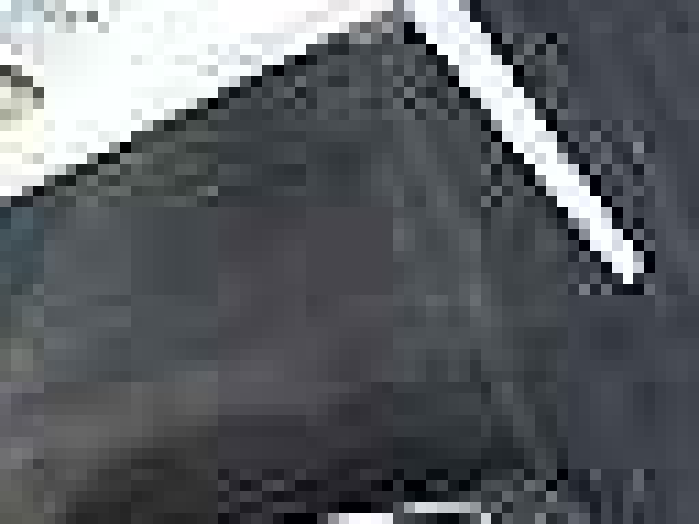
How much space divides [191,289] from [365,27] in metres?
0.34

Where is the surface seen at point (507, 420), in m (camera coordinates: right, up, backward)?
(0.140, -0.142, -0.895)

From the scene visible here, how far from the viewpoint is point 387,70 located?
1019 mm

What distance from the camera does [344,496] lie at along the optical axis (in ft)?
3.06

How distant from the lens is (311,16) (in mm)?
1003

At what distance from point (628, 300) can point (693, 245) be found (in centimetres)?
7.3

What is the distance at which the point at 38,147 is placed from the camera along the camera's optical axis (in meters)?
1.09

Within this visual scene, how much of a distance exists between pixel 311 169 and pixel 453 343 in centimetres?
24.5

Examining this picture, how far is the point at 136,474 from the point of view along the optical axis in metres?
1.02

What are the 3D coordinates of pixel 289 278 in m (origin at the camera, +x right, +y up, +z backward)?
(-0.065, -0.017, -1.008)

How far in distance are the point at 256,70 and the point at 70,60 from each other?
21.0 cm

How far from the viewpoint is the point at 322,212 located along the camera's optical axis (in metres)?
1.01

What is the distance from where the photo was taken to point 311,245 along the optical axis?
100.6 cm

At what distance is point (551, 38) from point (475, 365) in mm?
330

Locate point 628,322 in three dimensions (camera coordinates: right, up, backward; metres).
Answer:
(0.241, -0.051, -0.875)

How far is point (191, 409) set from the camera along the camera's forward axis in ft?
3.33

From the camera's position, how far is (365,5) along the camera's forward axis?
1003 mm

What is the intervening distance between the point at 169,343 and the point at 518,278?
0.38 m
